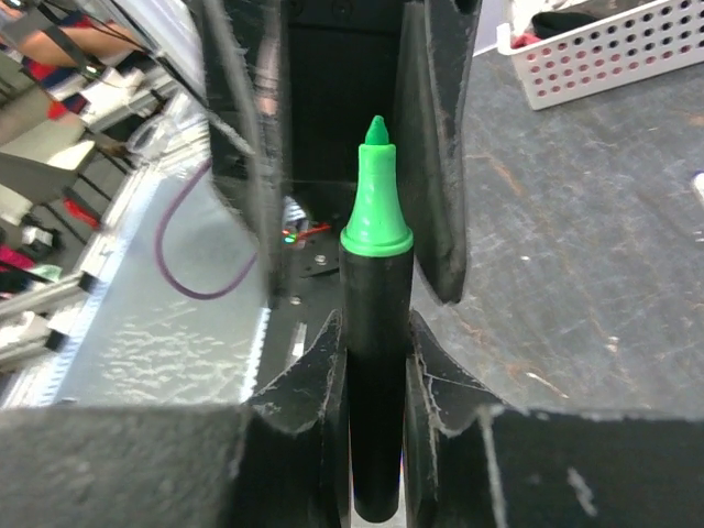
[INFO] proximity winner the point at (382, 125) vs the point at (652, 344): the point at (382, 125)
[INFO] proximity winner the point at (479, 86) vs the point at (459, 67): the point at (459, 67)
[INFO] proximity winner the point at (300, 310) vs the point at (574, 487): the point at (574, 487)
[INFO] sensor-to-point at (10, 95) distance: 583.8 centimeters
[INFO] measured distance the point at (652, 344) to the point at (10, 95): 723.8 centimeters
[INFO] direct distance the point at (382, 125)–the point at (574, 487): 8.3 centimeters
